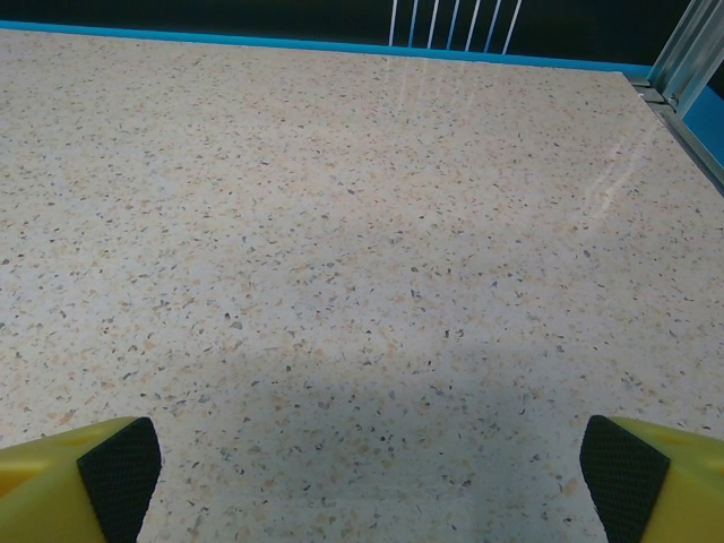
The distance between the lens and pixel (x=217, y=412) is 0.17 m.
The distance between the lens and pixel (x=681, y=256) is 0.25 m.
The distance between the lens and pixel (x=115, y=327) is 0.19 m.
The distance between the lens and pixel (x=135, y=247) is 0.22 m.
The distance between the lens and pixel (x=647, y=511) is 0.07 m.
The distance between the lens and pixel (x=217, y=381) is 0.18 m.
